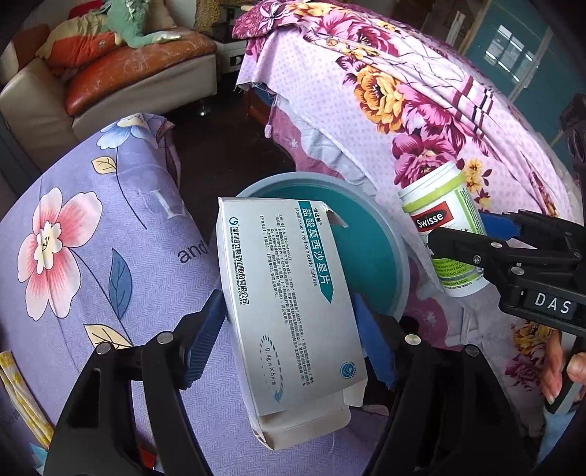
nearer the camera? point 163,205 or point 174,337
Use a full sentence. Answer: Point 163,205 and point 174,337 differ in depth, and the closer of them is point 174,337.
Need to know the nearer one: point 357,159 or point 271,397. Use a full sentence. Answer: Out of point 357,159 and point 271,397, closest to the camera is point 271,397.
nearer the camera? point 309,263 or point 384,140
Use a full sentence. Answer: Between point 384,140 and point 309,263, the nearer to the camera turns out to be point 309,263.
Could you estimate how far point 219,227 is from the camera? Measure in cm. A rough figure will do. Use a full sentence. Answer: The camera sees point 219,227 at a depth of 11 cm.
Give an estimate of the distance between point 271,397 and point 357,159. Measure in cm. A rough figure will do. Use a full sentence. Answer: The distance separating point 271,397 and point 357,159 is roughly 41 cm.
